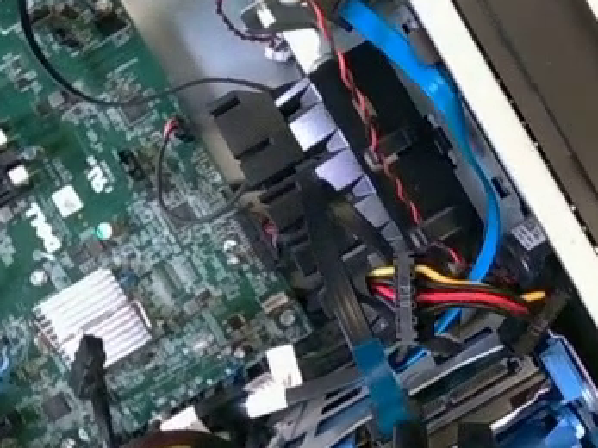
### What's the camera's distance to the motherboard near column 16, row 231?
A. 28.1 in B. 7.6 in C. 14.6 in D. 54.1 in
C

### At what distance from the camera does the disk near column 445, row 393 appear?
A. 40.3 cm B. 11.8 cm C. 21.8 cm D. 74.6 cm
C

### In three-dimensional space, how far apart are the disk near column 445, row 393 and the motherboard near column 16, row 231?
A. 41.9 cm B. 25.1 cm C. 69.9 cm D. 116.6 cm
B

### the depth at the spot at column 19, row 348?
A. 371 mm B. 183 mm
A

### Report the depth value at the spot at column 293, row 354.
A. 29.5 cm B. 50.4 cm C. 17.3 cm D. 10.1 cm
A

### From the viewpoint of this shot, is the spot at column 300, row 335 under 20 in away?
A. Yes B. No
A

